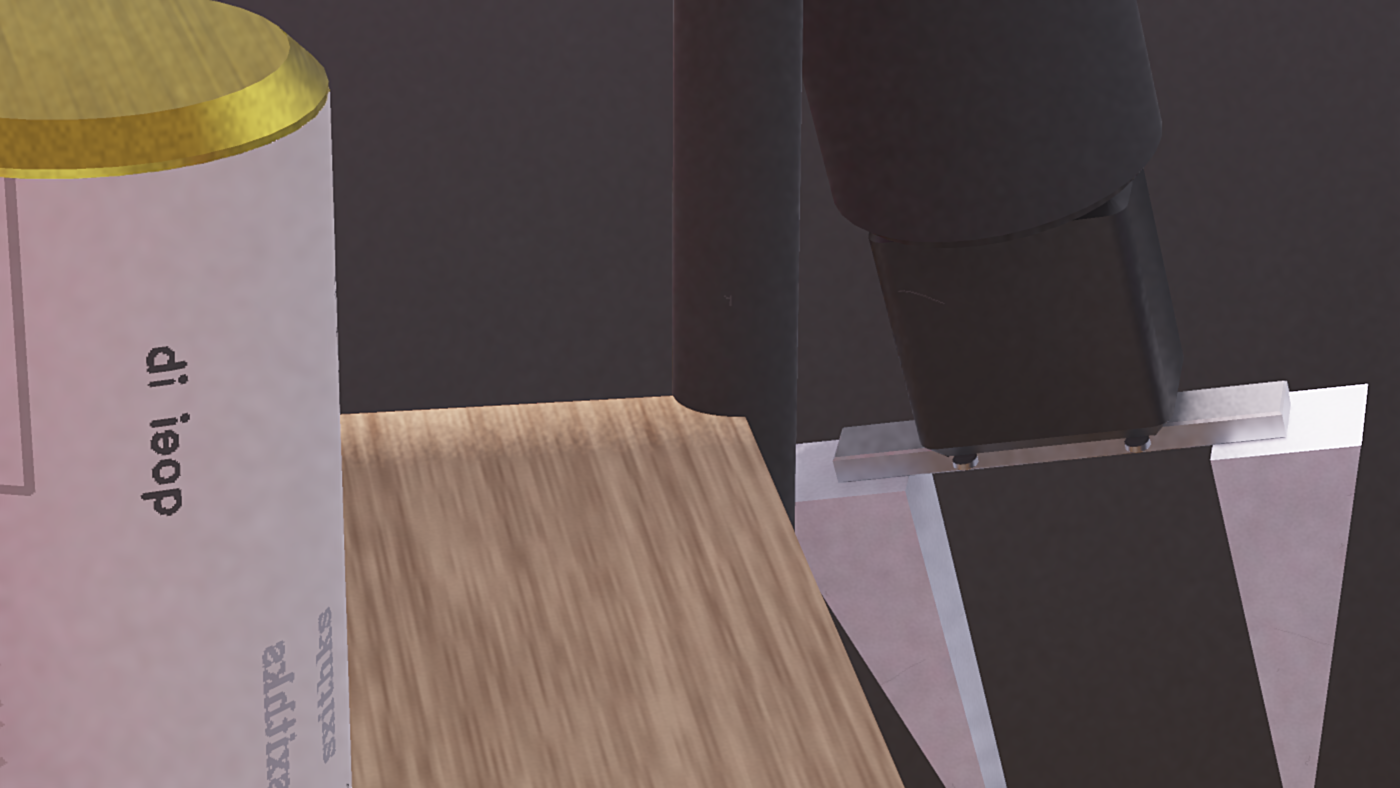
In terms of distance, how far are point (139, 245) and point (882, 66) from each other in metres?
0.320

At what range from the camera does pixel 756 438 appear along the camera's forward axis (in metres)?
0.688

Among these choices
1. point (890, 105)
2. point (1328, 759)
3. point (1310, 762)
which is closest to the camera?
point (890, 105)

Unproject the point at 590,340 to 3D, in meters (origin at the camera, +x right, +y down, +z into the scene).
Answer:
(-0.027, -0.013, 1.003)

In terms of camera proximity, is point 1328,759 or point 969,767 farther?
point 1328,759

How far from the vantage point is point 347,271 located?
100.4 centimetres

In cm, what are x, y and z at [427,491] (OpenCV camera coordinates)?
(-4.4, 1.6, 65.7)

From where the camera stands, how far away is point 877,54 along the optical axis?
0.720m

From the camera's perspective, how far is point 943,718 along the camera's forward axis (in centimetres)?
82.2

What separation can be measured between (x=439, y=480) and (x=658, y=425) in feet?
0.139

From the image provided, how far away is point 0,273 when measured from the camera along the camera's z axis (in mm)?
417

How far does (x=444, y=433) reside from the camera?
679 mm

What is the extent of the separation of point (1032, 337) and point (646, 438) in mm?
114

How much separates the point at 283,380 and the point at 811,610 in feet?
0.643

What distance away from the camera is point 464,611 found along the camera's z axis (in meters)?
0.616

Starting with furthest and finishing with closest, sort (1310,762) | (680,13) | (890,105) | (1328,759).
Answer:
(1328,759), (1310,762), (890,105), (680,13)

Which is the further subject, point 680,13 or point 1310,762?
point 1310,762

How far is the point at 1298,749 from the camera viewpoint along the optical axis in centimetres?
81.0

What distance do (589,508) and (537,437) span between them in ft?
0.099

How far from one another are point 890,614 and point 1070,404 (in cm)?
6.6

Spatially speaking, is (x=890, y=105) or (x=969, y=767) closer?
(x=890, y=105)

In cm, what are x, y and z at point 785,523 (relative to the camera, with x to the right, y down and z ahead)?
(1.4, 2.1, 64.6)

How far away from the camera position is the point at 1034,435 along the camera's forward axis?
30.52 inches
